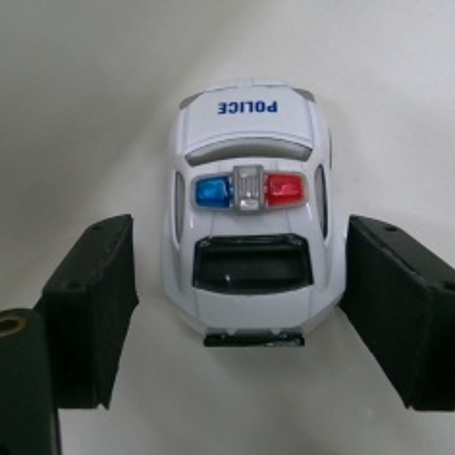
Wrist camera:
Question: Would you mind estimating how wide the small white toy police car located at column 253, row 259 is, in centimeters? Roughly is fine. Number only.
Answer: 3

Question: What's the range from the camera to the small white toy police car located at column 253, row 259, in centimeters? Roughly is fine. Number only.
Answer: 8

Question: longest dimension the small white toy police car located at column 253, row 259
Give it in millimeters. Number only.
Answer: 57

